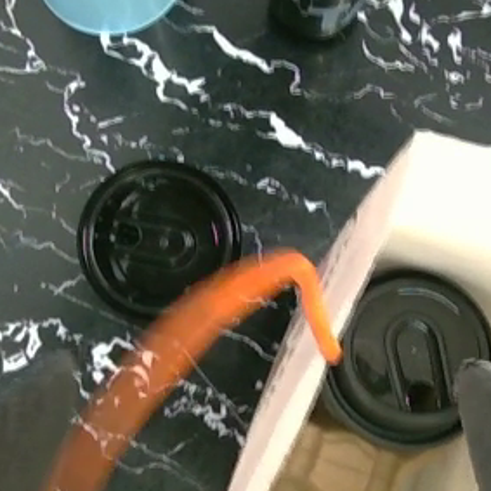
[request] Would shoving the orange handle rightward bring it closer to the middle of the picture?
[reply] yes
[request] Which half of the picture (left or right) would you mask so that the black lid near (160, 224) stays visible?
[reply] right
